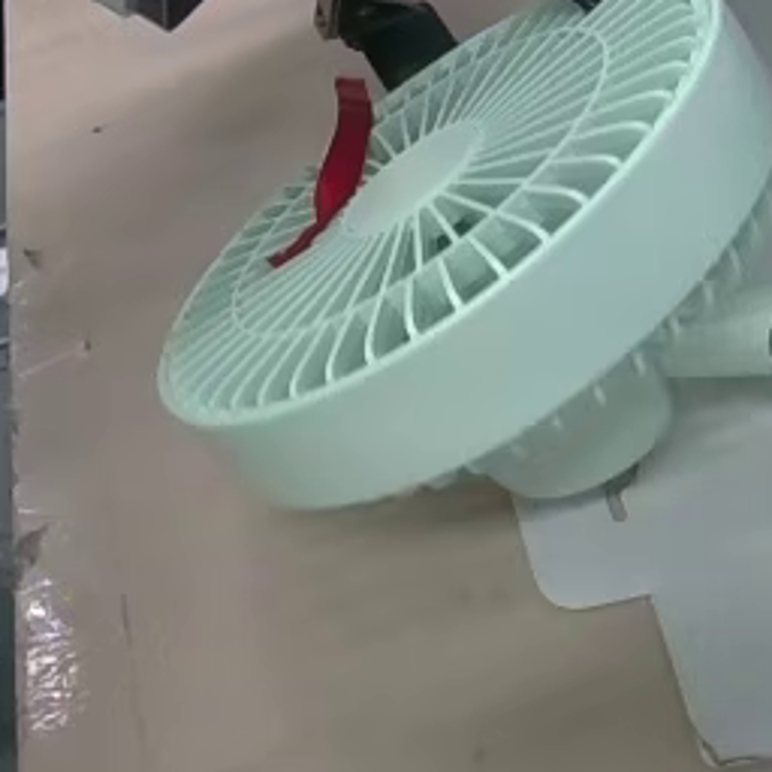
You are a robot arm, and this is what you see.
More than 50 mm wide: is that true of the fan? Answer: Yes.
